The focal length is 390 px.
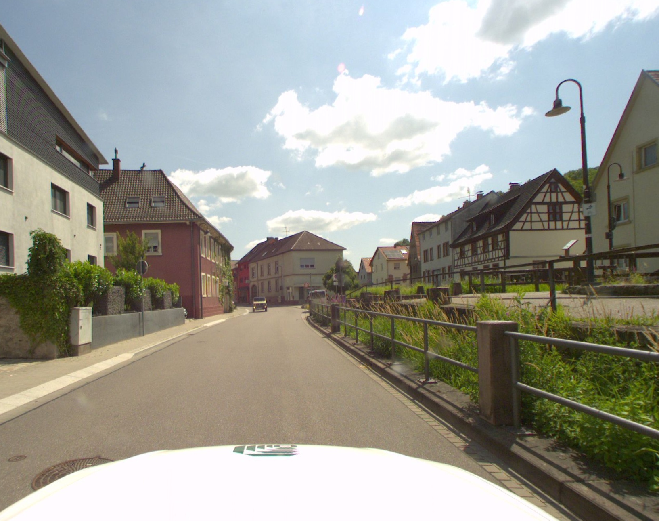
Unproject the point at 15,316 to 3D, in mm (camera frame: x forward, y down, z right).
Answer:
(8368, 1310, -7733)

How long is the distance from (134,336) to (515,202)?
39210 millimetres

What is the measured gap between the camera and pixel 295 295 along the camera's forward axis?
62.5m

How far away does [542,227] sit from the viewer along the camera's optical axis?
131 feet

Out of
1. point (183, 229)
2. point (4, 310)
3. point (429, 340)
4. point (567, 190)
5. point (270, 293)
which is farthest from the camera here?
point (270, 293)

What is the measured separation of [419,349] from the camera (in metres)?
6.73

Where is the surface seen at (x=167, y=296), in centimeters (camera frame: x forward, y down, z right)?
(1972, 186, -870)

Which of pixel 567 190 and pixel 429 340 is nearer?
pixel 429 340

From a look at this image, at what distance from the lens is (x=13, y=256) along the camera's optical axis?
12943 mm

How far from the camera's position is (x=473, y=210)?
51.5 meters

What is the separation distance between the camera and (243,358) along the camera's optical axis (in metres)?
9.45

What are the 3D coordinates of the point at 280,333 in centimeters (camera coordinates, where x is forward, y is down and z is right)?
(1616, 302, -214)

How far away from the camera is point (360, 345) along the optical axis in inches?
438

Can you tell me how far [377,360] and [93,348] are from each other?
27.0ft

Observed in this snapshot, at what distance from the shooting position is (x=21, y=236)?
1348 cm

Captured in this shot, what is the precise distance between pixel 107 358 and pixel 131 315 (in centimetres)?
550

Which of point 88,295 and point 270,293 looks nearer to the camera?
point 88,295

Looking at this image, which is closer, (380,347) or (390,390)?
(390,390)

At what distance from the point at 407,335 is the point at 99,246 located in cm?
1976

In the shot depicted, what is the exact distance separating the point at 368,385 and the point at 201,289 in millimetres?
23495

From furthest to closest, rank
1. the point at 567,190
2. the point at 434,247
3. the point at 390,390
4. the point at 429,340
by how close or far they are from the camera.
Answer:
the point at 434,247
the point at 567,190
the point at 429,340
the point at 390,390

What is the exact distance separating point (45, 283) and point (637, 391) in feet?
35.9

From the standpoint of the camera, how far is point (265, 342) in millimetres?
12696
